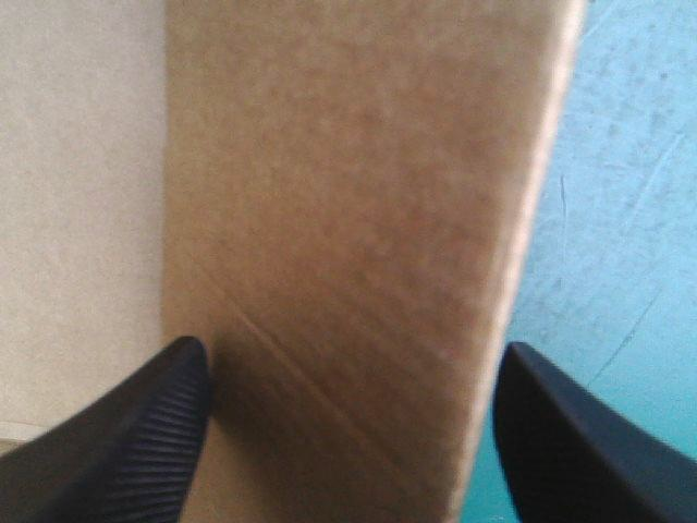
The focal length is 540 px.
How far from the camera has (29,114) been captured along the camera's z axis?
0.534 feet

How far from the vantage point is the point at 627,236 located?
0.558ft

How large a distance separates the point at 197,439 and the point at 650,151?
0.489ft

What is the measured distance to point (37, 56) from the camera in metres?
0.16

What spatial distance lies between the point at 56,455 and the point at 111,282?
0.361 ft

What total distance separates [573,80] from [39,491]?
0.16 meters

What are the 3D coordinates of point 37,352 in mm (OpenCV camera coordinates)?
(-104, 39, 182)

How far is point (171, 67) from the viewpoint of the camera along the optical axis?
14.9 cm

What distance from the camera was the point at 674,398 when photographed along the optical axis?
0.18 m

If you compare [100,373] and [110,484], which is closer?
[110,484]

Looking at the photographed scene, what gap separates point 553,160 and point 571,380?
8.4 cm

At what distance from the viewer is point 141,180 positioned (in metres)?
0.17

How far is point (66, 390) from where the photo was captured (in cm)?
18.6

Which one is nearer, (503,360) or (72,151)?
(503,360)

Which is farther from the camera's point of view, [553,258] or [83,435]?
[553,258]

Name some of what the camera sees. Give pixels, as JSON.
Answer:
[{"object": "wall", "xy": [350, 218]}]

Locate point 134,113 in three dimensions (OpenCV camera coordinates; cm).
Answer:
(-6.3, -3.6, 16.2)

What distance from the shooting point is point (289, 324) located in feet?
0.36
